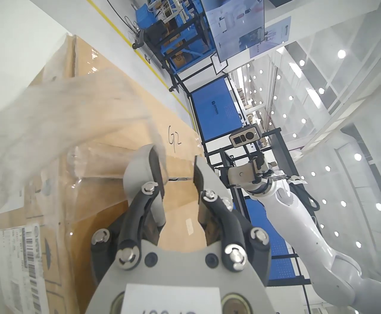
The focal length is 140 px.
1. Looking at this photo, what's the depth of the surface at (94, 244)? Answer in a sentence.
The camera is 0.07 meters from the surface at (94, 244).
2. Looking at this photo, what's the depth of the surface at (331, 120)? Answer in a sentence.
The camera is 3.47 meters from the surface at (331, 120).
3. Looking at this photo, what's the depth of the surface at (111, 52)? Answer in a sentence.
The camera is 1.47 meters from the surface at (111, 52).
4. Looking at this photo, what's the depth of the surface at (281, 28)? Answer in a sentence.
The camera is 2.63 meters from the surface at (281, 28).
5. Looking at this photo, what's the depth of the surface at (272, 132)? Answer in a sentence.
The camera is 0.81 meters from the surface at (272, 132).
